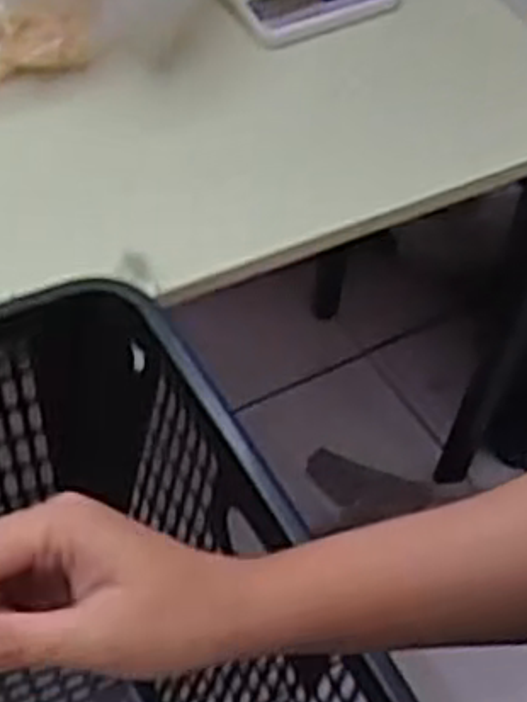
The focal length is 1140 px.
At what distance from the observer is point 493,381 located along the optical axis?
1.495 m

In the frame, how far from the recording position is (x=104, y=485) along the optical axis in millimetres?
797

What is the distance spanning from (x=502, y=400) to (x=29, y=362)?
0.878 meters

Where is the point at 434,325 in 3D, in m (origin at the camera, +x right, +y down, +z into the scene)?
(0.270, -0.037, 1.830)

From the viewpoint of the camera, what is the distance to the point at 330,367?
71.63 inches

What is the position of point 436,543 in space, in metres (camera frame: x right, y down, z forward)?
(0.063, 0.070, 0.413)

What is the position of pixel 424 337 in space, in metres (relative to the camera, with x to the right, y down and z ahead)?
(0.254, -0.018, 1.827)

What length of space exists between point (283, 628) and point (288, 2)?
680 millimetres

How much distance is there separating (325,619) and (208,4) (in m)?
0.650

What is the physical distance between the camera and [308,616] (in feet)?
1.276

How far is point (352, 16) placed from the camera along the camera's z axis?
0.964 metres

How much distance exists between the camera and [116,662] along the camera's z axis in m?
0.358

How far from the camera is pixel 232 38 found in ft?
3.080

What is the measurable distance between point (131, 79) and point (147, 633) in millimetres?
635

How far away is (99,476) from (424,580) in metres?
0.422

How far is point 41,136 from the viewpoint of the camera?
2.928 ft

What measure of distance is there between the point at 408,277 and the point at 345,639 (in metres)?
1.392

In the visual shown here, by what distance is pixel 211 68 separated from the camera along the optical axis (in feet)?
3.043
